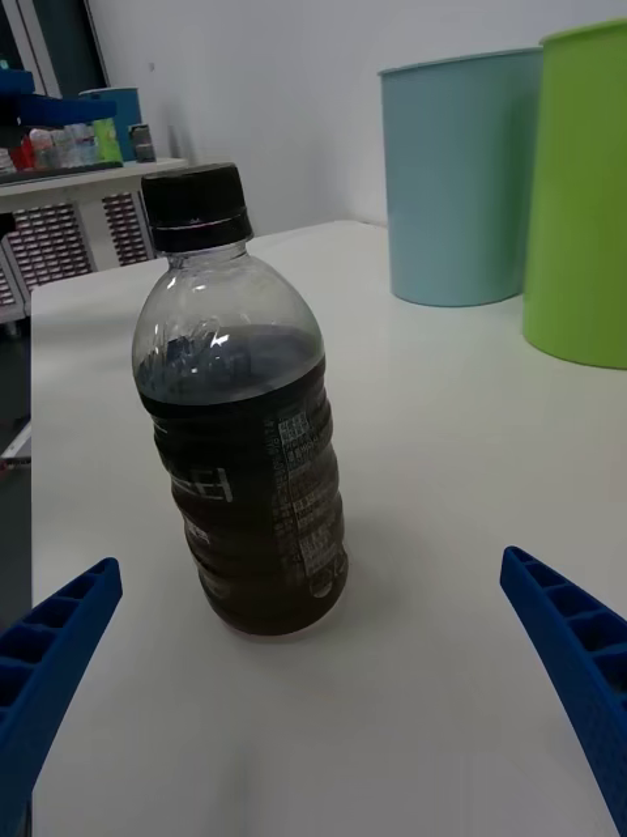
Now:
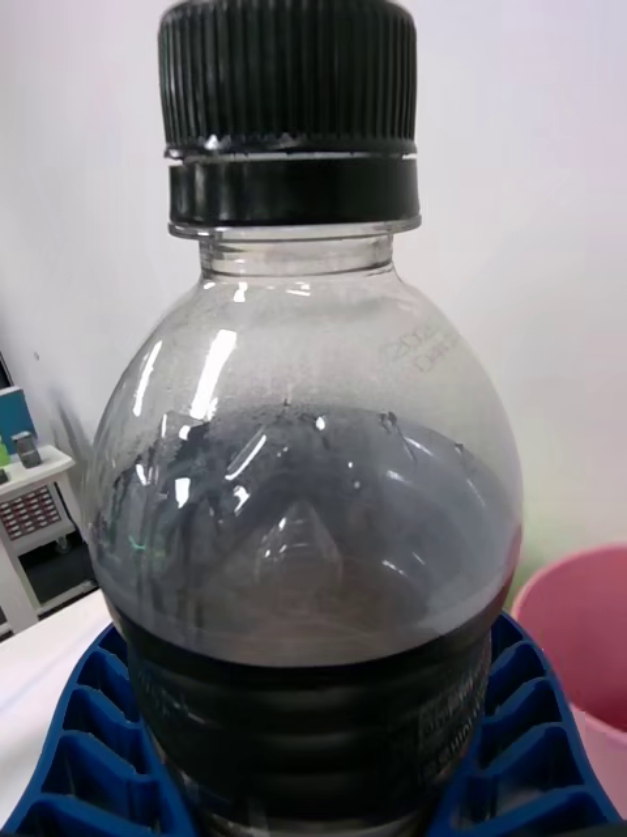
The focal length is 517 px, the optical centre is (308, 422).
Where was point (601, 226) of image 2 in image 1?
out of view
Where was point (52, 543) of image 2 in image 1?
hidden
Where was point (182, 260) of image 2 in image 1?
out of view
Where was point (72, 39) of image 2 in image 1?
out of view
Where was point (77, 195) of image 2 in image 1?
out of view
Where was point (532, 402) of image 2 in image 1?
out of view
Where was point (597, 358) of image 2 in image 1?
out of view
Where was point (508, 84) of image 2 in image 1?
out of view
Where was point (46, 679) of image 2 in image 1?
hidden
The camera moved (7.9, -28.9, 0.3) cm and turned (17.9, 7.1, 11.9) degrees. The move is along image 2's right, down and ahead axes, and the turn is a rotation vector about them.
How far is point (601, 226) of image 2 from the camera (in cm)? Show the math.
Match in image 1: out of view, so can't triangulate
Estimated depth ≈ 32.8 cm
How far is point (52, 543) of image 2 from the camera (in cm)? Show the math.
Match in image 1: hidden, so can't triangulate
Estimated depth ≈ 297.6 cm
